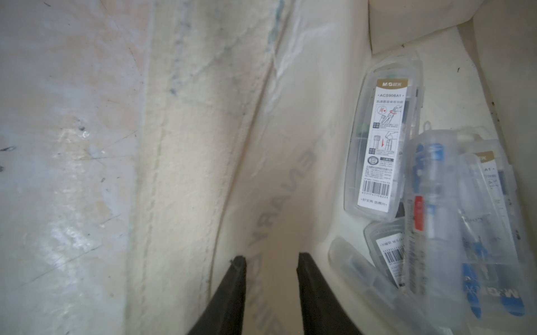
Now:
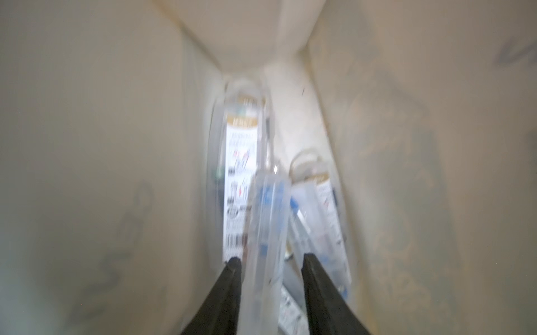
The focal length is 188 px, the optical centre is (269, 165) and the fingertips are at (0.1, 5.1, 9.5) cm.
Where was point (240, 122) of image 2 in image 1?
[389, 84]
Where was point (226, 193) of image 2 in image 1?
[369, 144]
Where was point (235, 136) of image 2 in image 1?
[383, 95]
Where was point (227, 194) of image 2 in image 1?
[369, 145]
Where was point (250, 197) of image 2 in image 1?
[393, 149]
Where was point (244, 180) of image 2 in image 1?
[387, 134]
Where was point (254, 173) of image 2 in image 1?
[399, 129]
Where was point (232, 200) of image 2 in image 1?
[373, 150]
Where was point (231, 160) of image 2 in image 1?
[377, 116]
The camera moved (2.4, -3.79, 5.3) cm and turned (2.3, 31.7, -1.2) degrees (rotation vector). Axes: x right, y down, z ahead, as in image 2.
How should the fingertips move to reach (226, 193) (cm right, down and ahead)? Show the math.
Match in image 1: (369, 144)
Lens distortion: small
With the camera's turn undone = (369, 144) rotated by (-2.3, -31.7, 1.2) degrees = (257, 155)
Shift in y = 155 - 193 = -38 px
Pixels from centre = 155 - 165 = -10 px
Depth = (focal length · move down - pixels from centre · move ahead) / shift = (188 · (-3.79) - (-10) · 5.3) / (-38) = (-712.52 - (-53)) / (-38) = -659.52 / (-38) = 17.4 cm
Right of the camera = (x - centre x) · depth / focal length = (226 - 269) · 17.4 / 188 = -4.0 cm
Down from the camera = (y - centre y) · depth / focal length = (193 - 165) · 17.4 / 188 = 2.6 cm
Offset = (right, down, depth) - fingertips = (-4.0, 2.6, 17.4) - (0.1, 5.1, 9.5) = (-4.1, -2.5, 7.9) cm
If I closed now, would that point be between the fingertips? no
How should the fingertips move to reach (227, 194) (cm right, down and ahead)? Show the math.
Match in image 1: (369, 145)
Lens distortion: small, but non-square pixels can throw off triangulation
Depth by eye ≈ 17.0 cm
Right of the camera = (x - centre x) · depth / focal length = (227 - 269) · 17.0 / 188 = -3.8 cm
Down from the camera = (y - centre y) · depth / focal length = (194 - 165) · 17.0 / 188 = 2.6 cm
Offset = (right, down, depth) - fingertips = (-3.8, 2.6, 17.0) - (0.1, 5.1, 9.5) = (-3.9, -2.5, 7.5) cm
If I closed now, would that point be between the fingertips? no
